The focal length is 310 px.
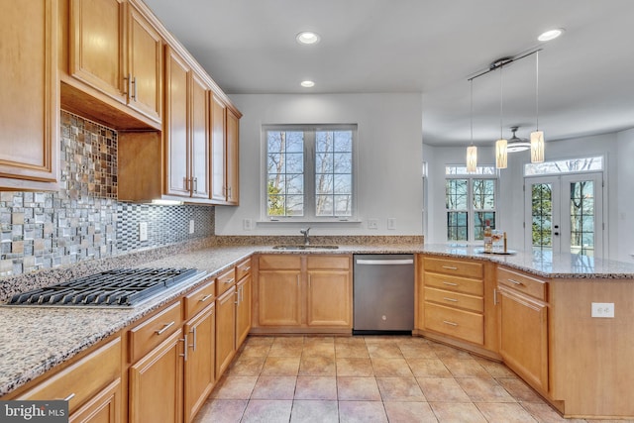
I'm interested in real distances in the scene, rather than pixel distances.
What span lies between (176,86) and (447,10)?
6.14ft

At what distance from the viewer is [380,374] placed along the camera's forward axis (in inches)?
90.6

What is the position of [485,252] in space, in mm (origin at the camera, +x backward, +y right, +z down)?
(-2744, 1501, 361)

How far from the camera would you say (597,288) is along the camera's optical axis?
1.83 metres

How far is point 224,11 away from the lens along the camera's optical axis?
2070mm

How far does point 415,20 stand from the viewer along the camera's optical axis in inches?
85.4

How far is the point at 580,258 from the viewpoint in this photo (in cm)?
235

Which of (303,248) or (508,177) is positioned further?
(508,177)

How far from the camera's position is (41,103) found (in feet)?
3.32

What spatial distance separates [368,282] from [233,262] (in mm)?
1324

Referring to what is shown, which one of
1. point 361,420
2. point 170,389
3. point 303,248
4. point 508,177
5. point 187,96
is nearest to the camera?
point 170,389

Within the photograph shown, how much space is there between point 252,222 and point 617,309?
3063 millimetres

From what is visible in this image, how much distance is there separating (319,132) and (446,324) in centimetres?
238

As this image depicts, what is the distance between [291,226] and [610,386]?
2.78 metres

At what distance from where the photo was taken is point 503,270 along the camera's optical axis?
2350 mm

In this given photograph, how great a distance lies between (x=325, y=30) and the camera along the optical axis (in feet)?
7.47

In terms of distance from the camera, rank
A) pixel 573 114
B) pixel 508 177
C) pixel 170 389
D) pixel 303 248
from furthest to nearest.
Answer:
pixel 508 177 > pixel 573 114 > pixel 303 248 > pixel 170 389

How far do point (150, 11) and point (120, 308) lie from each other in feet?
5.19

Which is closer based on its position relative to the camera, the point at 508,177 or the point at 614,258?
the point at 614,258

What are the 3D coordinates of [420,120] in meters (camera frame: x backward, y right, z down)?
(-3.50, 1.17, -1.03)

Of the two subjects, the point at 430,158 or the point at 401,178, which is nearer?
the point at 401,178

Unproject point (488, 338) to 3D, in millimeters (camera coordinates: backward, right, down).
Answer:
(-2521, 1403, 1035)

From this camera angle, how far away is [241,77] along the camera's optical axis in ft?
10.2
